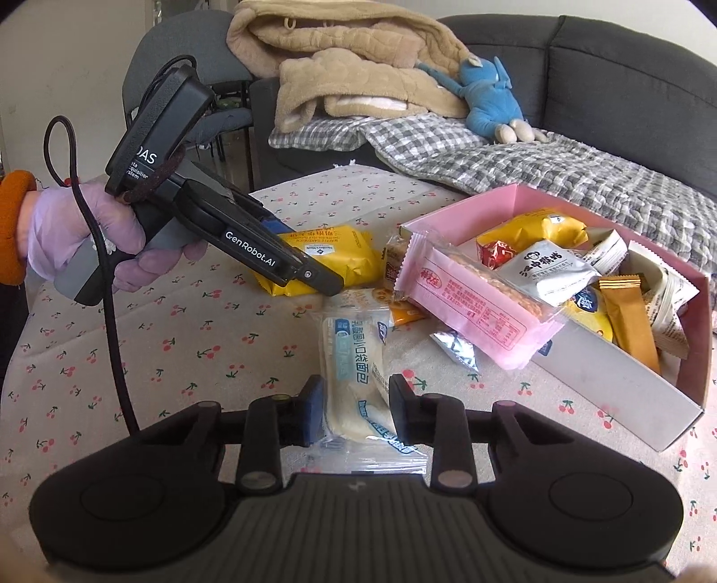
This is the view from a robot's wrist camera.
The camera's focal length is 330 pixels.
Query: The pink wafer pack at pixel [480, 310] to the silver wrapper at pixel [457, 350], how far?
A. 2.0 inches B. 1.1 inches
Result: B
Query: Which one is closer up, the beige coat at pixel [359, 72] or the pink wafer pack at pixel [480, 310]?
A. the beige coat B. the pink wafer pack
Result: B
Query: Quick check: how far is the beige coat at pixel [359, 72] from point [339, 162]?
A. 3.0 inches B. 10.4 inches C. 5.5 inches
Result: B
